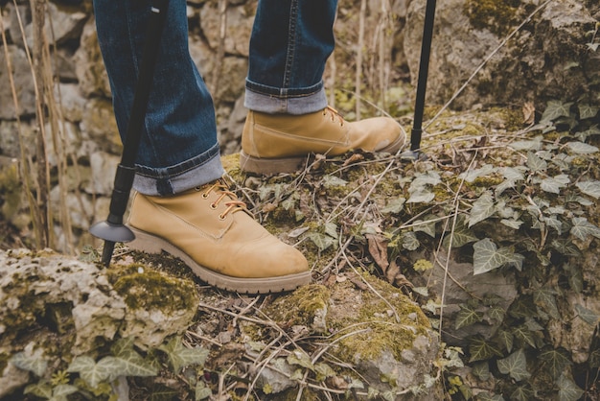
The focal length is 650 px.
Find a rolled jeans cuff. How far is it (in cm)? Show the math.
Pixel: (179, 175)
Endpoints: (133, 187), (221, 164)
Size in pixels = sqrt((221 - 133)^2 + (187 - 164)^2) = 91 px
Actual size: about 13.2 cm
Depth = focal length * actual size / size in pixels = 650 * 13.2 / 91 = 94.3 cm
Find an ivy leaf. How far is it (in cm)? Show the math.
Pixel: (493, 256)
Endpoints: (473, 256), (522, 258)
Size in pixels = sqrt((522 - 473)^2 + (258 - 256)^2) = 49 px
Actual size: about 7.8 cm
Depth = focal length * actual size / size in pixels = 650 * 7.8 / 49 = 103.5 cm
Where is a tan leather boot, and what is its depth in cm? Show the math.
Pixel: (217, 240)
Endpoints: (132, 203), (309, 280)
Size in pixels = sqrt((309 - 132)^2 + (280 - 203)^2) = 193 px
Actual size: about 28.6 cm
Depth = focal length * actual size / size in pixels = 650 * 28.6 / 193 = 96.3 cm
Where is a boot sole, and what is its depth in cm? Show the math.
Pixel: (214, 276)
Endpoints: (127, 244), (310, 282)
Size in pixels = sqrt((310 - 127)^2 + (282 - 244)^2) = 187 px
Actual size: about 27.4 cm
Depth = focal length * actual size / size in pixels = 650 * 27.4 / 187 = 95.2 cm
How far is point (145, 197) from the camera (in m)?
0.983
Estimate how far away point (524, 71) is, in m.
1.340
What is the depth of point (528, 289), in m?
1.065
